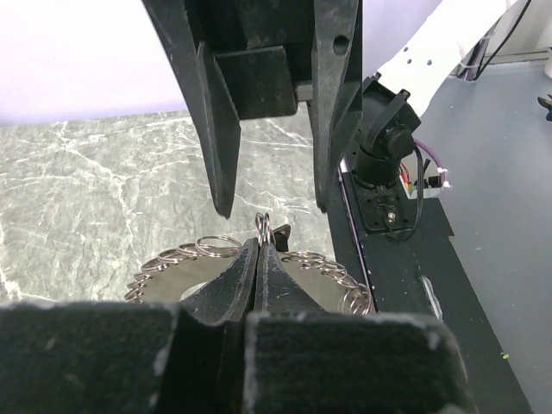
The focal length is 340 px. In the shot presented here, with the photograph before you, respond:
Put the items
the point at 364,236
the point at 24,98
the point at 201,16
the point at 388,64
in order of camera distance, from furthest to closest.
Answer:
the point at 24,98 > the point at 364,236 > the point at 388,64 > the point at 201,16

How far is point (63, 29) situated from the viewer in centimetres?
59.0

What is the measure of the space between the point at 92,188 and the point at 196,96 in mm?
462

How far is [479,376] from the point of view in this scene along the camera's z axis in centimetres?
33.3

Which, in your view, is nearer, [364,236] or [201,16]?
[201,16]

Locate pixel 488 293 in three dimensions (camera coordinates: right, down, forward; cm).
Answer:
(24.7, 9.8, 38.6)

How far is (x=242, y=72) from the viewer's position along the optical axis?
186 mm

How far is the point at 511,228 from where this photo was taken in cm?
43.9

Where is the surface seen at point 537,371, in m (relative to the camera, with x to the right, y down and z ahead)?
(0.262, 0.162, 0.334)

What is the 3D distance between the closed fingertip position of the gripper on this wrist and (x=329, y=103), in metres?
0.075

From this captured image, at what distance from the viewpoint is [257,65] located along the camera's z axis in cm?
18.5

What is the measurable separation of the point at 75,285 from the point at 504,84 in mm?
806

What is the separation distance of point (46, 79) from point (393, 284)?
0.734 metres

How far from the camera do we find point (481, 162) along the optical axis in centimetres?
51.6

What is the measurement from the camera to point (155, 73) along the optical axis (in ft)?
2.166

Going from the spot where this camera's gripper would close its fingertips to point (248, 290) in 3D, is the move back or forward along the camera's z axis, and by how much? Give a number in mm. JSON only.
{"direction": "back", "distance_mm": 58}

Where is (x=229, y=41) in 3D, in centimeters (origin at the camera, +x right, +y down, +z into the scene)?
(-2.3, -8.6, 17.2)

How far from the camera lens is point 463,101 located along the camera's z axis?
0.618m

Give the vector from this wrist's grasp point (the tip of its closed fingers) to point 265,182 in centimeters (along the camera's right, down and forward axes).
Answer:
(-0.9, -5.9, 38.0)

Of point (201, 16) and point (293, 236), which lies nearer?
point (201, 16)

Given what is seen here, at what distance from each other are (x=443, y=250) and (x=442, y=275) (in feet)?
0.121

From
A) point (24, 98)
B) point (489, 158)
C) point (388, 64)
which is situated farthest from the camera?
point (24, 98)

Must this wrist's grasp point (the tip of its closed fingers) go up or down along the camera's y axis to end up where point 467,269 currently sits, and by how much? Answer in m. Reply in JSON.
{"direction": "down", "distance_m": 0.056}

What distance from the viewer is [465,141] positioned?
0.549 m

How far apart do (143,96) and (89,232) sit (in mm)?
338

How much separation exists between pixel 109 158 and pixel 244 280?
58.3 centimetres
